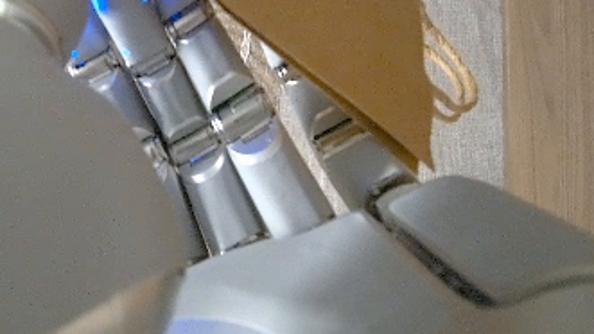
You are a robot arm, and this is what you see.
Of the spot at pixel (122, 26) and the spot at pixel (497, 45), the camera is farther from the spot at pixel (497, 45).
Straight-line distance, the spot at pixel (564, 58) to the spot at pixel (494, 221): 40.4 cm.
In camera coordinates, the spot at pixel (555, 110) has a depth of 42.0 cm.
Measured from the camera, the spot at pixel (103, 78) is 10.6 cm away.
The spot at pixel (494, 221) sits 7.3 cm from the camera.
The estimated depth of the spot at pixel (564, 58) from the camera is 41.5 cm.
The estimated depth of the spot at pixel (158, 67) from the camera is 10.7 cm.
